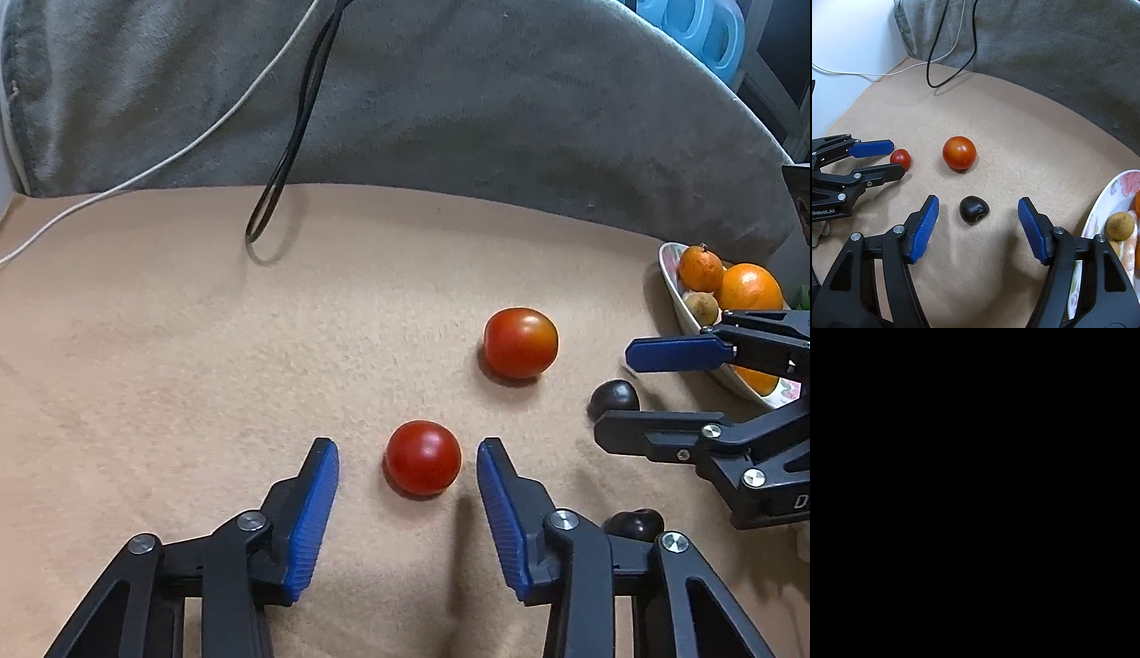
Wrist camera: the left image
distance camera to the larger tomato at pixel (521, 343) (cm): 15.0
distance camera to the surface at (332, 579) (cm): 9.6
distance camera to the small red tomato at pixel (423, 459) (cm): 11.5
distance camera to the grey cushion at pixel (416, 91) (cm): 20.4
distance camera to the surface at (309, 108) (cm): 19.8
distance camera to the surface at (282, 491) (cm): 8.6
